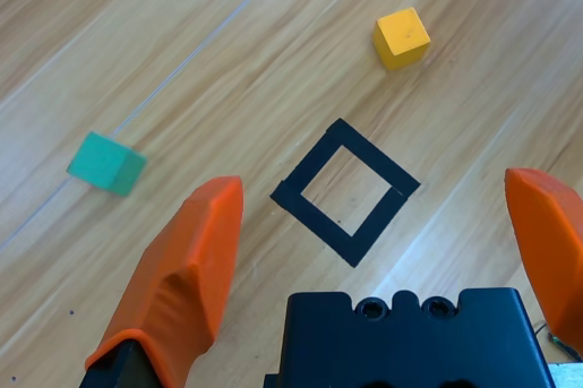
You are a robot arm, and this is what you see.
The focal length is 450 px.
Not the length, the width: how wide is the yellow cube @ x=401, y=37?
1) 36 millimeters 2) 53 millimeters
2) 53 millimeters
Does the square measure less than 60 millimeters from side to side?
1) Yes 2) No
2) No
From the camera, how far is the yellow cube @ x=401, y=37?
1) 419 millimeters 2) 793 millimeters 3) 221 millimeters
1) 419 millimeters
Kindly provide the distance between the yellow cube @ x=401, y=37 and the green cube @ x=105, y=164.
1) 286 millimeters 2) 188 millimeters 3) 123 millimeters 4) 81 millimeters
1) 286 millimeters
